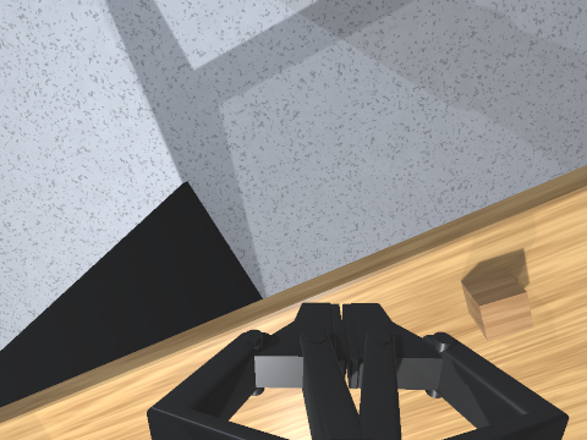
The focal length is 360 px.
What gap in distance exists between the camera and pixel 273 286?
1.38m

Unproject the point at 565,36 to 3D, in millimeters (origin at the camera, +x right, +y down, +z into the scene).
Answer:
(798, -538, 1007)

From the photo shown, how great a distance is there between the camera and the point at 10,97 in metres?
1.14

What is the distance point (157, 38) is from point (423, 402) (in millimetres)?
1141

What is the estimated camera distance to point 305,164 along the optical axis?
118.8 centimetres

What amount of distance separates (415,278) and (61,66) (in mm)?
1254

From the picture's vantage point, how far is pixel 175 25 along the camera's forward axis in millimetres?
1042

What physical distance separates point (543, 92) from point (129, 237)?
125.3cm

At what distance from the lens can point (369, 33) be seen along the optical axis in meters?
1.03

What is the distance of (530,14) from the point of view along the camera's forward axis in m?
0.99

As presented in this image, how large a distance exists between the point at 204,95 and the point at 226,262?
0.55m

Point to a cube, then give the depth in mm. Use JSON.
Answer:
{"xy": [497, 303], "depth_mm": 233}

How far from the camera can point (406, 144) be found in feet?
3.77

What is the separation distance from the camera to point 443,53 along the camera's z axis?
1.04 m

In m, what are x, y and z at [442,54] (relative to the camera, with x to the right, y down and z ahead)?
(0.444, -0.493, 1.040)
